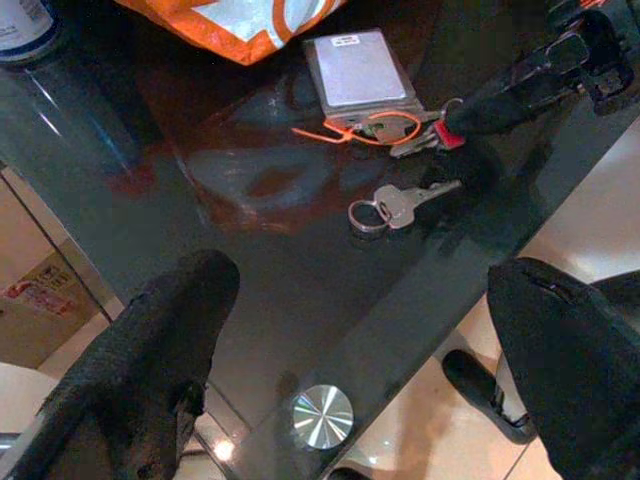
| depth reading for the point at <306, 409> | 7.1 inches |
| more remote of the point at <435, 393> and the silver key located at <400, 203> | the point at <435, 393> |
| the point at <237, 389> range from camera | 7.3 inches |
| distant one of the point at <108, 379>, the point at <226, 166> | the point at <226, 166> |
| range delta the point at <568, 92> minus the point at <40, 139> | -2.6 inches |
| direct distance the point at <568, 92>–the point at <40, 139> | 11.6 inches |
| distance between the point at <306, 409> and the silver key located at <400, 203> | 4.5 inches |
